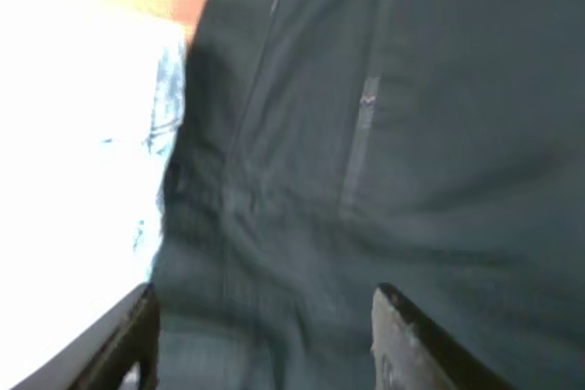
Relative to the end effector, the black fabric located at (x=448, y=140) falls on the right.
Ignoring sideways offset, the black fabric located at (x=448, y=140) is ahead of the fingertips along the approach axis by 0.143 metres.
